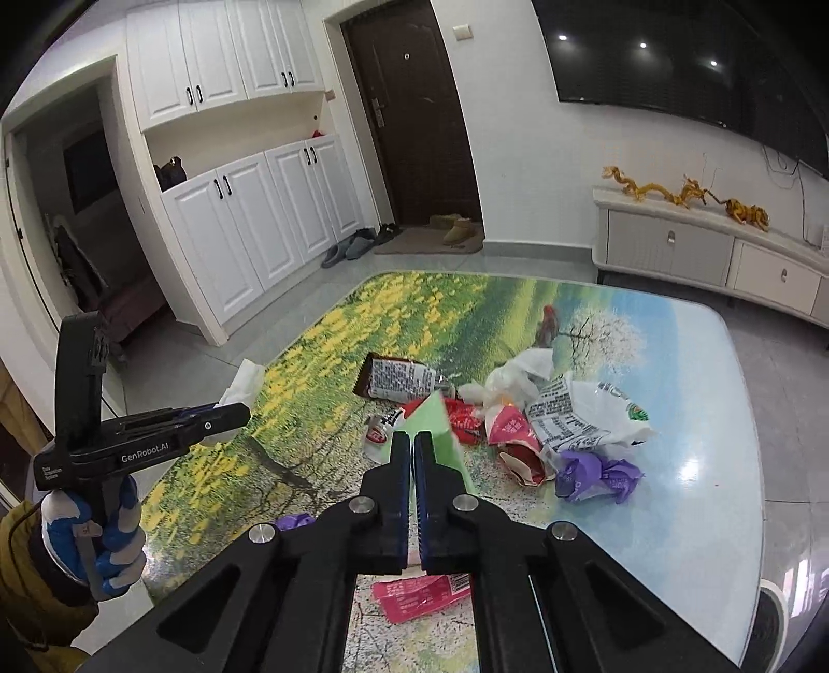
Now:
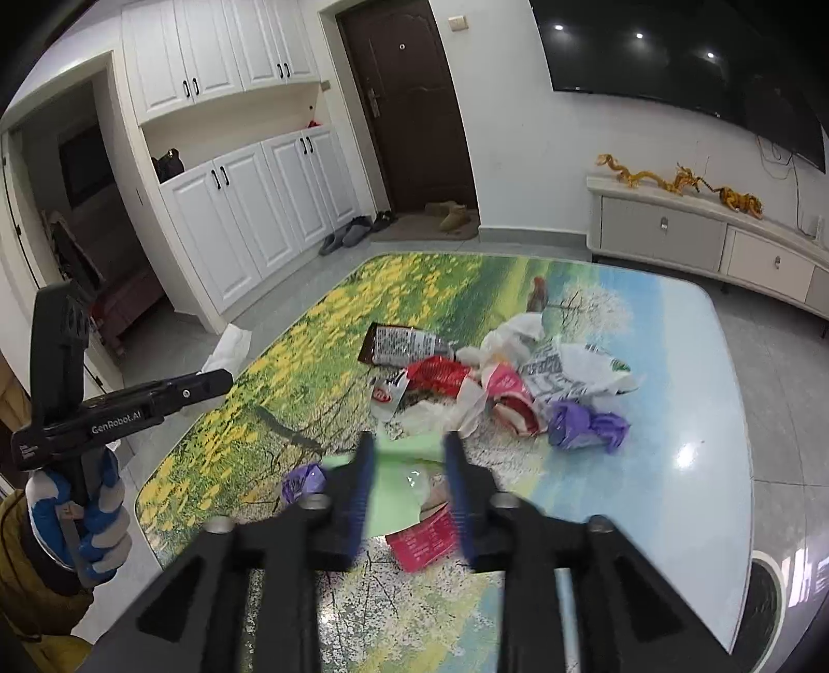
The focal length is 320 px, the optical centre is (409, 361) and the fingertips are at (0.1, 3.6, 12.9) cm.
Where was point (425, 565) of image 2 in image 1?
[412, 618]
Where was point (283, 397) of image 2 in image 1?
[274, 428]
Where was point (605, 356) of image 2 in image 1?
[620, 399]
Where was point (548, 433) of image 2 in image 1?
[555, 483]
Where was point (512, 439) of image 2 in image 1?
[516, 488]
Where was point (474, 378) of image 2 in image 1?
[477, 418]
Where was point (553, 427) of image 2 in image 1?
[562, 479]
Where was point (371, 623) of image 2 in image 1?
out of view
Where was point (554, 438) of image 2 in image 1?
[562, 490]
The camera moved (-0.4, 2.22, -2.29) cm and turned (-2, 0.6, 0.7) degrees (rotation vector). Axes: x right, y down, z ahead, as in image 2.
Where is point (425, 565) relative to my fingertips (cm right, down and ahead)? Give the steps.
In image 1: (412, 618)
Lens distortion: too large to triangulate
Estimated depth ≈ 17.4 cm
Right of the camera ≈ 1.0 cm
Down from the camera ≈ 13.0 cm
Offset = (right, down, depth) - fingertips = (1.0, 13.0, 17.4) - (0.1, 3.6, 12.9) = (0.9, 9.4, 4.5) cm
Is that point where the fingertips would close? no
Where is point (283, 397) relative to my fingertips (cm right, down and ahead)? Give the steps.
In image 1: (274, 428)
Lens distortion: too large to triangulate
Estimated depth ≈ 33.8 cm
Right of the camera ≈ -14.2 cm
Down from the camera ≈ 4.0 cm
Offset = (right, down, depth) - fingertips = (-14.2, 4.0, 33.8) - (0.1, 3.6, 12.9) = (-14.3, 0.4, 20.9) cm
Is that point where the fingertips would close? no
